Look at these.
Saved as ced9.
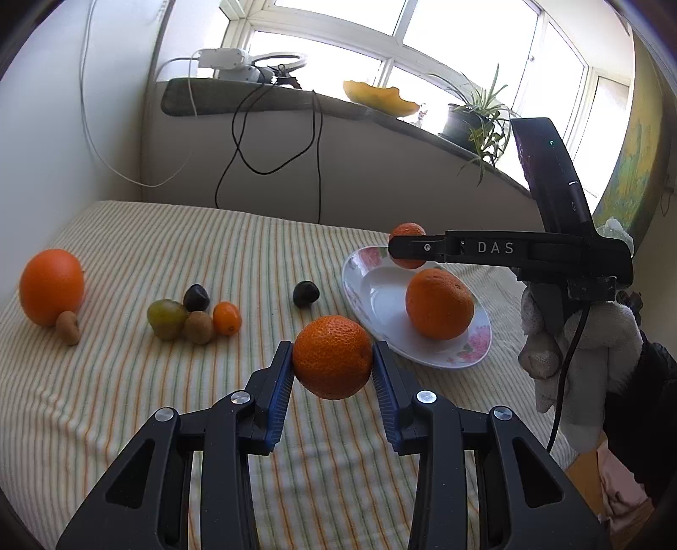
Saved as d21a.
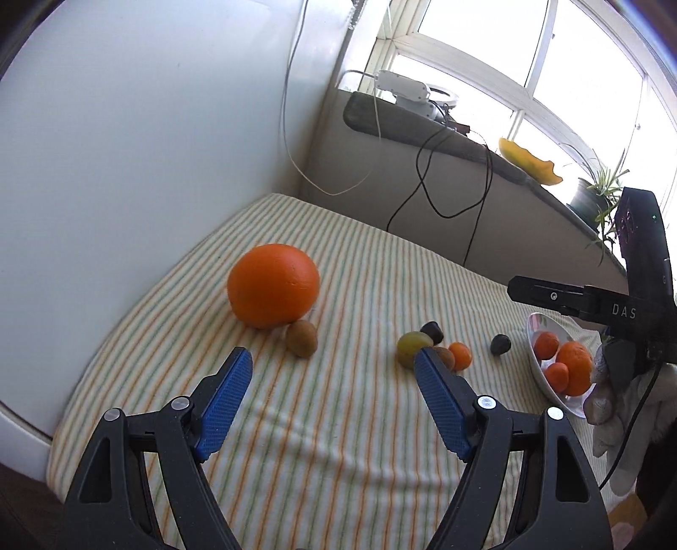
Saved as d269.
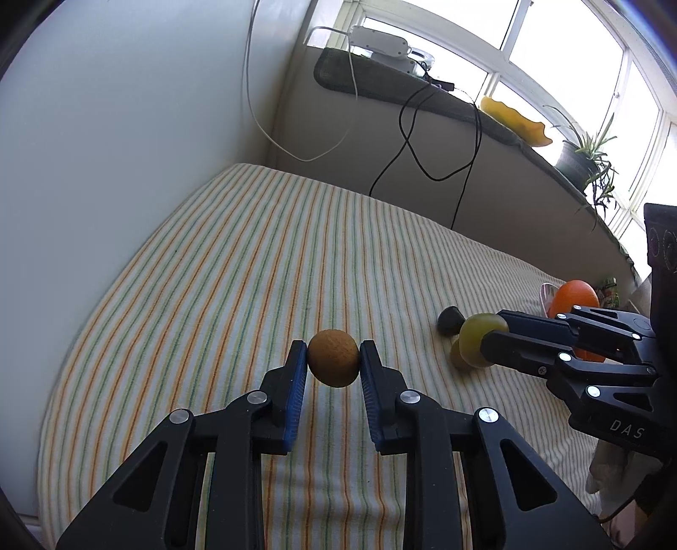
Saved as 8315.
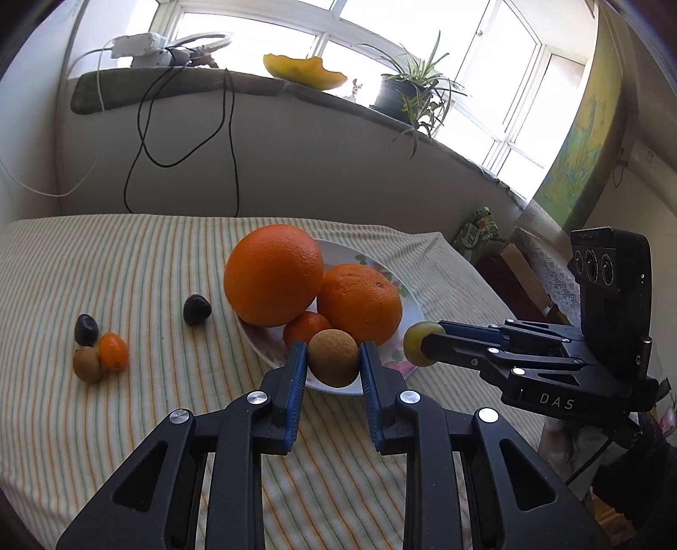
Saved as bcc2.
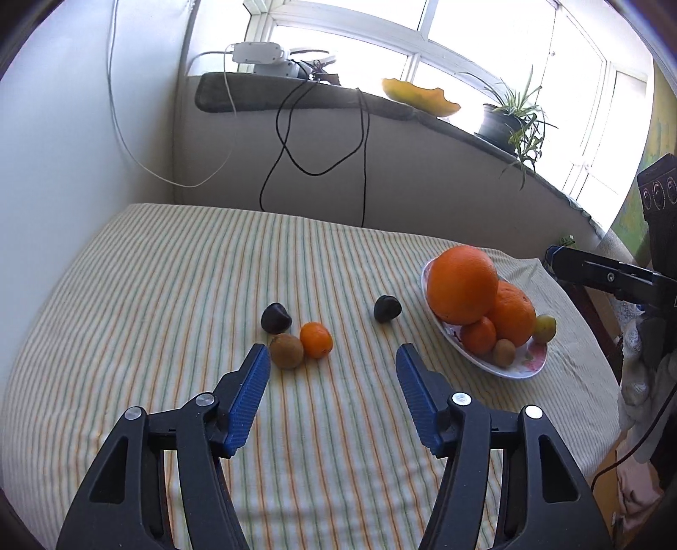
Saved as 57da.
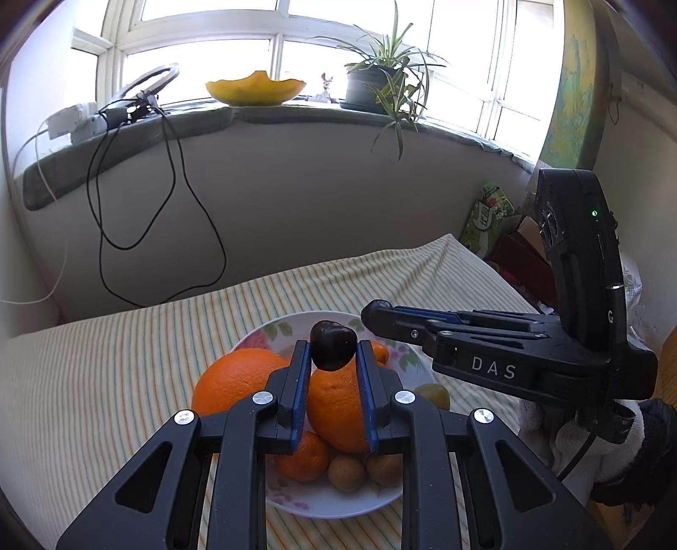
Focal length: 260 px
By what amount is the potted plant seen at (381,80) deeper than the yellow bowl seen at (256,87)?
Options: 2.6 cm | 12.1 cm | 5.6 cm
5.6 cm

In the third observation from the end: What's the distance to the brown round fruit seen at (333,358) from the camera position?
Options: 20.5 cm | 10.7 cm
10.7 cm

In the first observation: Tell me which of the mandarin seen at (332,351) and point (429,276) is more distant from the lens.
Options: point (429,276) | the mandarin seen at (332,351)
point (429,276)

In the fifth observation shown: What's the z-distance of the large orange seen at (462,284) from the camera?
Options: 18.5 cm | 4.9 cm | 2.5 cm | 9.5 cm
18.5 cm

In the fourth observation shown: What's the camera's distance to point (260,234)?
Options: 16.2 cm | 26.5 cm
16.2 cm

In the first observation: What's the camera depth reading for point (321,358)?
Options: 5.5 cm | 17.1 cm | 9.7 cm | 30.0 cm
9.7 cm

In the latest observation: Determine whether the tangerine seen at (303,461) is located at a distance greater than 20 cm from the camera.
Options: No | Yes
No

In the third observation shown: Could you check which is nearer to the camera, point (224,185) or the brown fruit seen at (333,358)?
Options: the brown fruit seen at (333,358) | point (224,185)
the brown fruit seen at (333,358)

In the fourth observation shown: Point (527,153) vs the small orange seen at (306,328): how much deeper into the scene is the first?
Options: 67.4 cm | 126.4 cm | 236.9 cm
126.4 cm

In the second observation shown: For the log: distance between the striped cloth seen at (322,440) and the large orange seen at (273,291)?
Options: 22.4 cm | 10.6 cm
10.6 cm

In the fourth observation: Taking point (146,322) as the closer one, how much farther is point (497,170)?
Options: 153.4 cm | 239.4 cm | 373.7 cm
153.4 cm

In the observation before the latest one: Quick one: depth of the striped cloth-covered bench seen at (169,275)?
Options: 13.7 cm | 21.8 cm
21.8 cm

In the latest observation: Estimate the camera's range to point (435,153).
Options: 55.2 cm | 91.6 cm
55.2 cm

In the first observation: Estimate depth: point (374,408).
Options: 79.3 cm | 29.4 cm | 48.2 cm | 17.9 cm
17.9 cm

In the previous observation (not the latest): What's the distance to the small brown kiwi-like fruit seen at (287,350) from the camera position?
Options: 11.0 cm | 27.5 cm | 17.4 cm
17.4 cm

